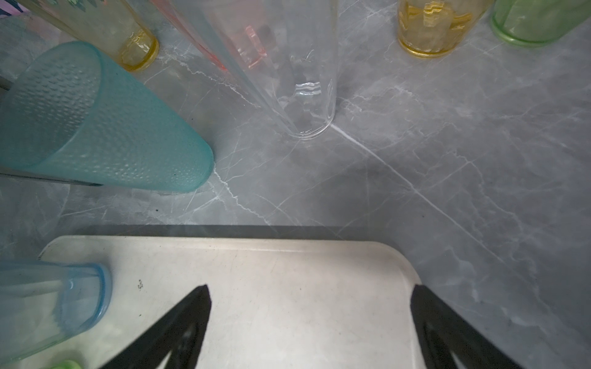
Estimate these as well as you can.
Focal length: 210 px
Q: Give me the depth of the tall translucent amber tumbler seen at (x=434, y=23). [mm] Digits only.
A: 172
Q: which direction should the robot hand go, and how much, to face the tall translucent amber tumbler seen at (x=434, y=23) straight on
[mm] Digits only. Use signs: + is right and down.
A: [106, -118]
